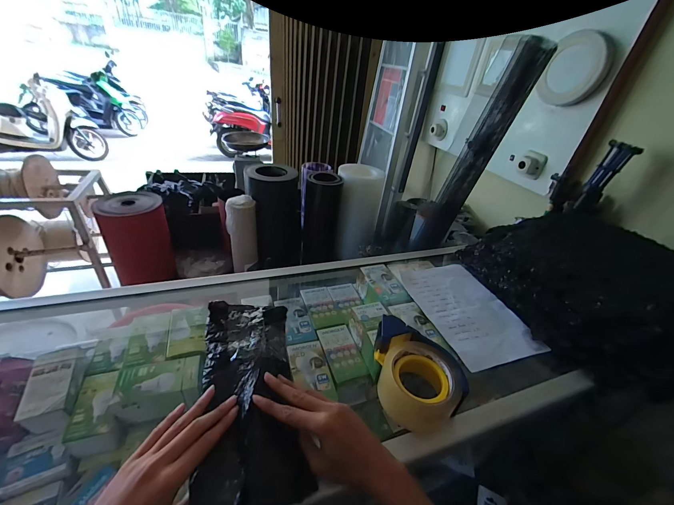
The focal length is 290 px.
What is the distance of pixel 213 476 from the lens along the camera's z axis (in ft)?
0.90

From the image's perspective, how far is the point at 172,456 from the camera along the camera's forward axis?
0.881ft

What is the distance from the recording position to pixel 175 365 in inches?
18.73

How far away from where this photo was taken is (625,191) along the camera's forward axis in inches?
38.55

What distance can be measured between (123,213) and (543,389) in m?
1.47

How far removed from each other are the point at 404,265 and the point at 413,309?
15.7 cm

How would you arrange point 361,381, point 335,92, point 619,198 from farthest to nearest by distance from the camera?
point 335,92
point 619,198
point 361,381

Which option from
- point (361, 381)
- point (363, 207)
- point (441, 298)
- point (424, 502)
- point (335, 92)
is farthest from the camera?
point (335, 92)

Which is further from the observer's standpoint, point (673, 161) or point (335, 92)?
point (335, 92)

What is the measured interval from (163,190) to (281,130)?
3.505 feet

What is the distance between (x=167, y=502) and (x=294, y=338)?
306 mm

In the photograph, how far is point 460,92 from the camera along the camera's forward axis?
1.43 metres

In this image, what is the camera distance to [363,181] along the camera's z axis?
1457mm

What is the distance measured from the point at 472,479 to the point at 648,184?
998 millimetres

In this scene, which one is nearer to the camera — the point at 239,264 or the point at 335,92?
the point at 239,264

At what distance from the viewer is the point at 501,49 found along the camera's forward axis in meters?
1.17

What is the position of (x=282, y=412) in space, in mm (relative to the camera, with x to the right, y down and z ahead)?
(-58, 169, 309)

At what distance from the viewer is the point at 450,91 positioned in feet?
4.89

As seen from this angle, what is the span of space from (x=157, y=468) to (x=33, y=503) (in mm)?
282

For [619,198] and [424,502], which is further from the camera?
[619,198]

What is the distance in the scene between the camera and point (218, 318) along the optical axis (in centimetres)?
40.9

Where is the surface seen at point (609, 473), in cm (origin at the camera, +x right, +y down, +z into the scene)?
(87.0, 70.9, 93.3)

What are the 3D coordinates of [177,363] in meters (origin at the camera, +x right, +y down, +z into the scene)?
(-0.263, 0.183, 0.480)
